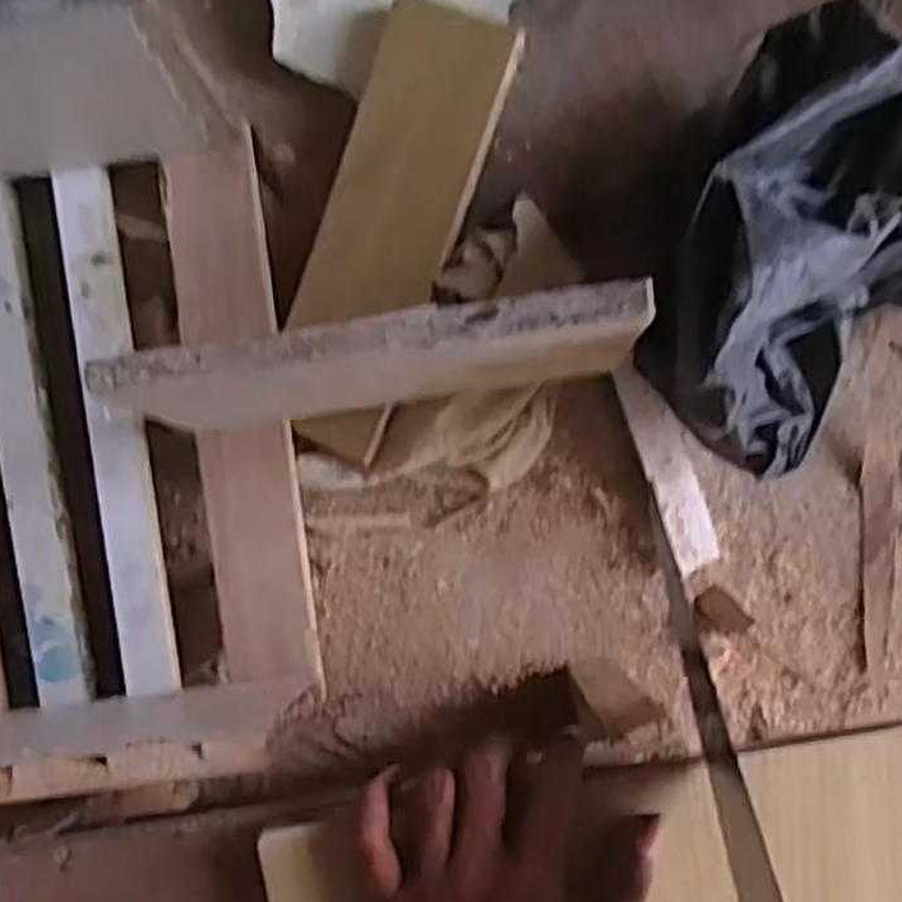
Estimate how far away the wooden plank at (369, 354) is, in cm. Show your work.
Edges: (101, 401), (655, 313)
Actual span ≈ 24.9 cm
Span in pixels = √((655 - 101)² + (401 - 313)²) = 561 px
Focal length ≈ 980 px
Distance from the camera = focal length × actual span / span in pixels = 980 × 24.9 / 561 = 43.5 cm
